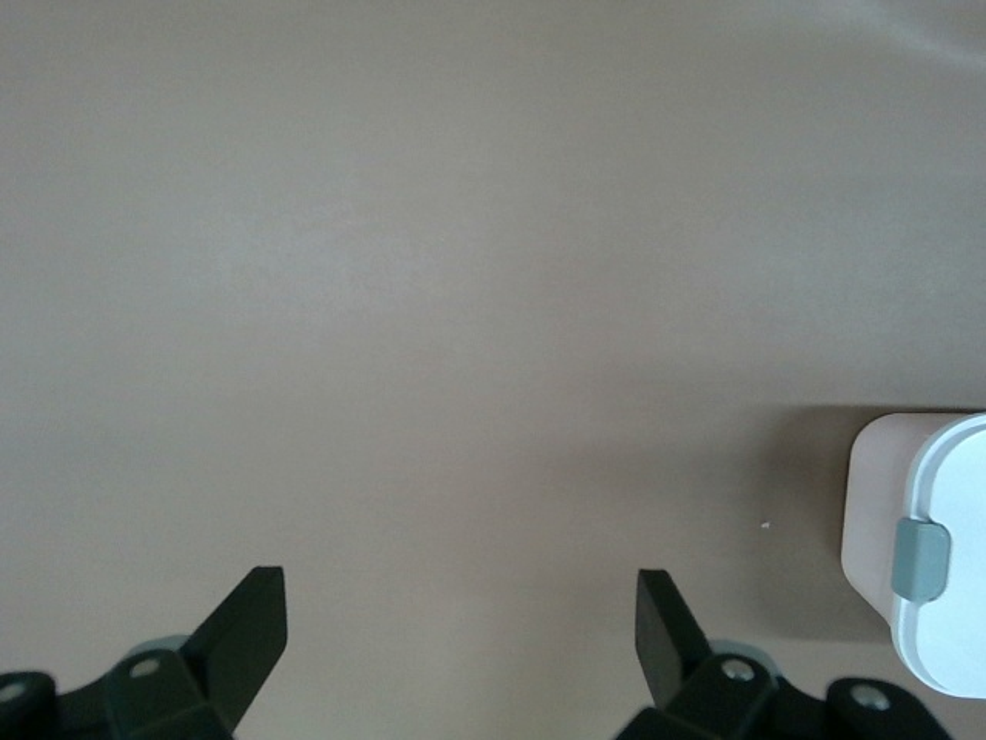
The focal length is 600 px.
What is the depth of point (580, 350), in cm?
61.7
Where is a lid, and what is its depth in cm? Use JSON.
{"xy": [940, 569], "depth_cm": 47.1}
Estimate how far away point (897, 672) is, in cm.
64.6
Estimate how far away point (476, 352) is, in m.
0.620
